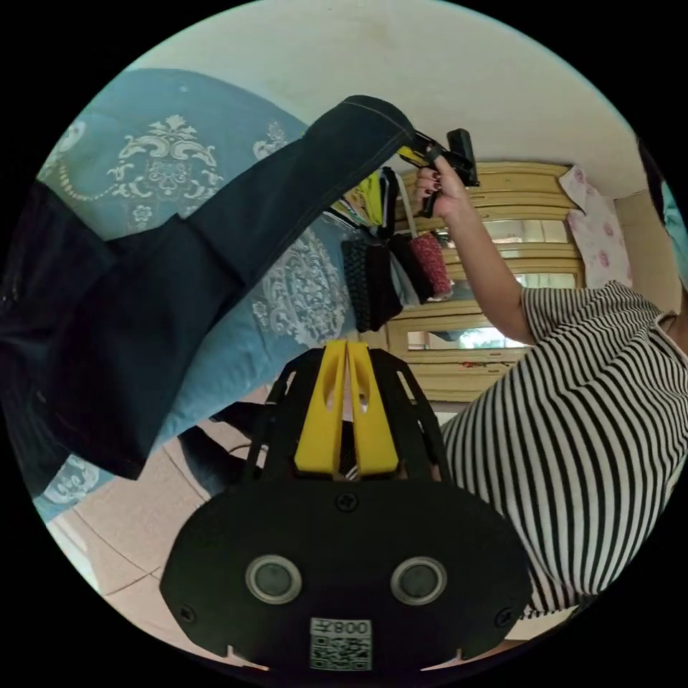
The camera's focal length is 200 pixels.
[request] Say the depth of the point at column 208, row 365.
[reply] 377 mm
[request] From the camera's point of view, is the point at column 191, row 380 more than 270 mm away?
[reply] yes
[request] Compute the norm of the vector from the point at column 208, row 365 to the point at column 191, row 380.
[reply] 50 mm
